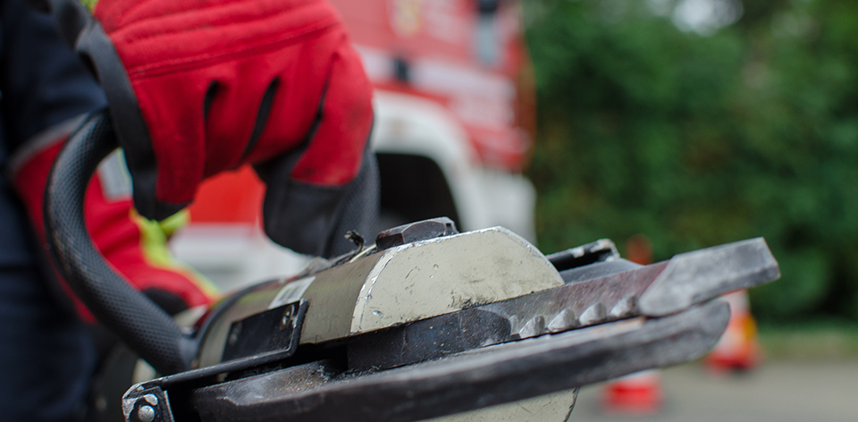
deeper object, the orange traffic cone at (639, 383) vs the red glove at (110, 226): orange traffic cone
